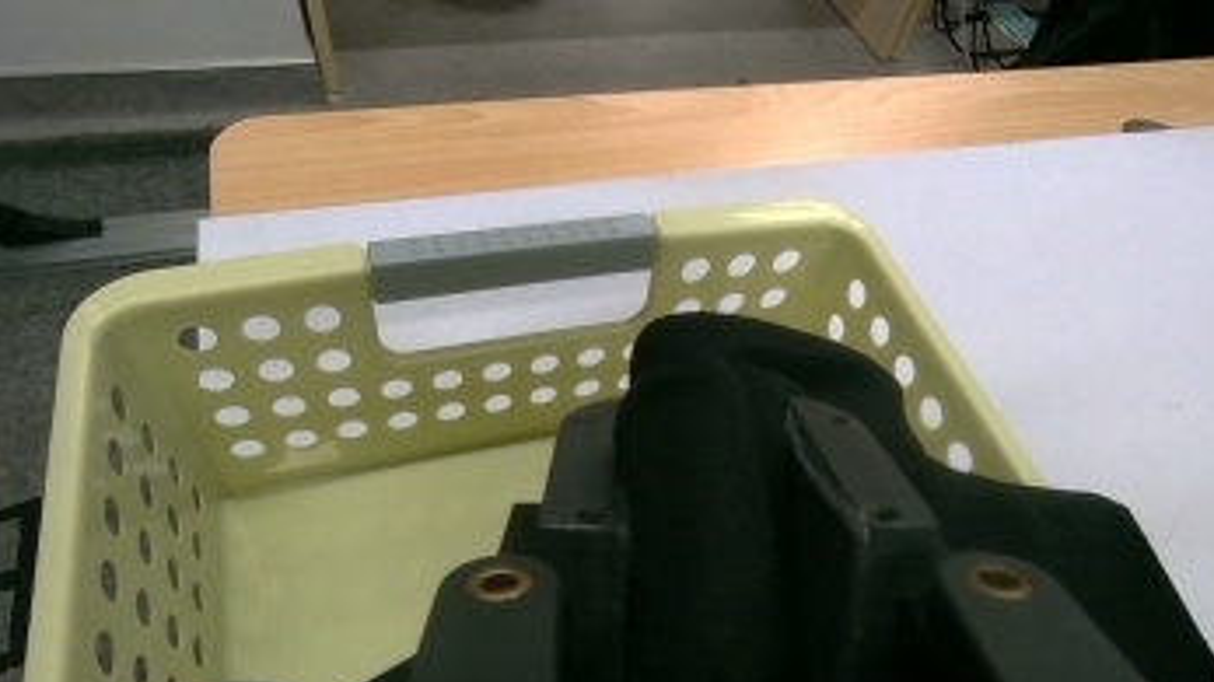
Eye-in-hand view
End to end, the grey handle spans about 76 mm.
The true width of the grey handle is 15 mm.
The depth of the basket is 233 mm.
In this image, the depth of the grey handle is roughly 197 mm.
